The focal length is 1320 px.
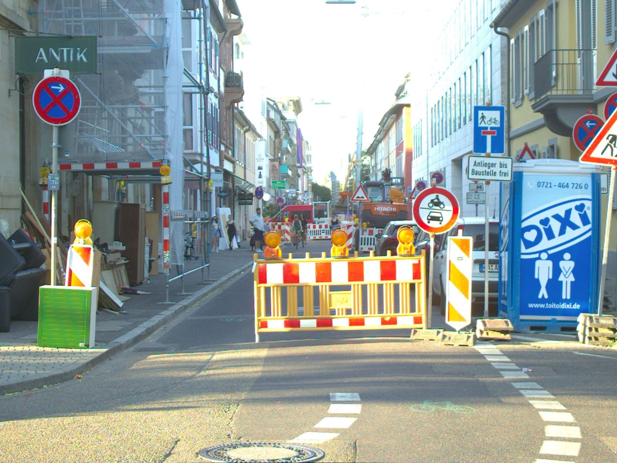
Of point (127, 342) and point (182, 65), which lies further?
point (182, 65)

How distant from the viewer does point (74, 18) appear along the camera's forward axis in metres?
22.6

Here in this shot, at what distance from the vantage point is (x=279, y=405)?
10.8 m

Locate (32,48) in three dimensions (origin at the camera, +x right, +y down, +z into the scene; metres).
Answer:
(-4.35, -2.86, 20.72)

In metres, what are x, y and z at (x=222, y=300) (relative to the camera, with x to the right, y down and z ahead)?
(-1.65, 1.32, 25.34)

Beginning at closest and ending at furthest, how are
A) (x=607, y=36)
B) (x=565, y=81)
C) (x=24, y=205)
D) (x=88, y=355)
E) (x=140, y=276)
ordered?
(x=88, y=355) < (x=24, y=205) < (x=140, y=276) < (x=607, y=36) < (x=565, y=81)

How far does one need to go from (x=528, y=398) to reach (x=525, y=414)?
3.19 feet

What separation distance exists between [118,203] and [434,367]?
15.4 metres

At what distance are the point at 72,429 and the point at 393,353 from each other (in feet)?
19.3

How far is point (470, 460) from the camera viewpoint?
8.36m

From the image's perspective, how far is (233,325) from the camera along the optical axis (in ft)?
64.6

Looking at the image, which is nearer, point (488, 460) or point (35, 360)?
point (488, 460)

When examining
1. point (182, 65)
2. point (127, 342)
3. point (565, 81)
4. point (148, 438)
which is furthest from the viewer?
point (565, 81)

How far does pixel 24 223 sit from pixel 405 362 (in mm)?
8948

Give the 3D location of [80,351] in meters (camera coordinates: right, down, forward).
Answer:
(-2.60, 1.36, 15.00)

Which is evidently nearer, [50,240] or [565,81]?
[50,240]

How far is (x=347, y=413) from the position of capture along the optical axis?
10.2m

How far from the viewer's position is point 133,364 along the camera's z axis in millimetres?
14713

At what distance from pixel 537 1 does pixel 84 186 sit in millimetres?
18337

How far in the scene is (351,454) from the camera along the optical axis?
8392 mm

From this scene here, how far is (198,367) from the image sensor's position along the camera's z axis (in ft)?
45.6

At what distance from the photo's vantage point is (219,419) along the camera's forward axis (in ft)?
32.7

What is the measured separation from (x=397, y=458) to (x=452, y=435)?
3.71ft
